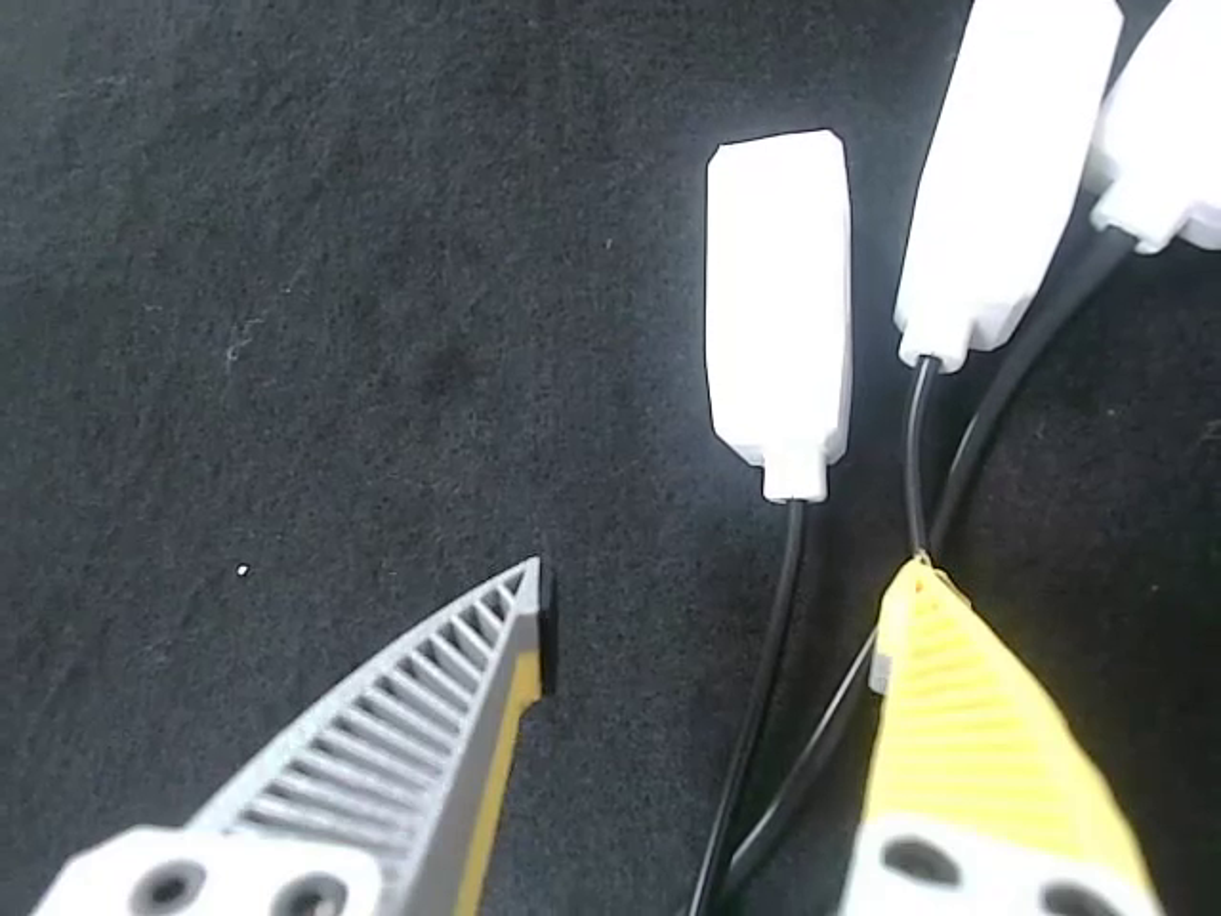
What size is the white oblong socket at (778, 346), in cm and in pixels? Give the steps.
True size: about 5.8 cm
Opposite edges: (775, 137), (781, 503)
Size in pixels = sqrt((781 - 775)^2 + (503 - 137)^2) = 366 px
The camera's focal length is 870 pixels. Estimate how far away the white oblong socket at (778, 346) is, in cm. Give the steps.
Depth = focal length * true size / size in pixels = 870 * 5.8 / 366 = 13.8 cm
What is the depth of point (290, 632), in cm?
17.9
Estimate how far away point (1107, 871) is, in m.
0.072
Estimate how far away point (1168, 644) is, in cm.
13.1
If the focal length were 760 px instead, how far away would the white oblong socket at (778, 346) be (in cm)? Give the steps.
Depth = focal length * true size / size in pixels = 760 * 5.8 / 366 = 12.0 cm
